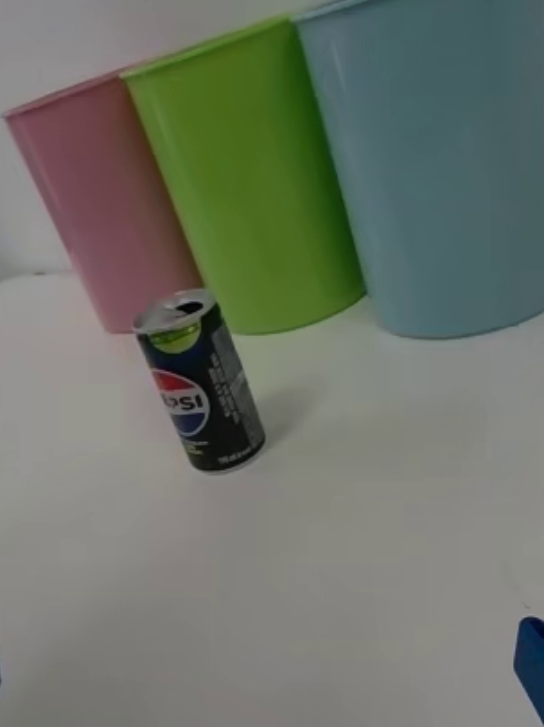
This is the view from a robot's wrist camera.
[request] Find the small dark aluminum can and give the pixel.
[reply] (200, 381)
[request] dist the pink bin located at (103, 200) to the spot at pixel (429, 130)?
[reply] 0.319 meters
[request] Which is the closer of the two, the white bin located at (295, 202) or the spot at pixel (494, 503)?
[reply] not in frame
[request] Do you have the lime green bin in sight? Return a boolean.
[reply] true
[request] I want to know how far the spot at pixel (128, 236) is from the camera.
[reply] 0.663 meters
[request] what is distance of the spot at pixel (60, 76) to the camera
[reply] 0.813 meters
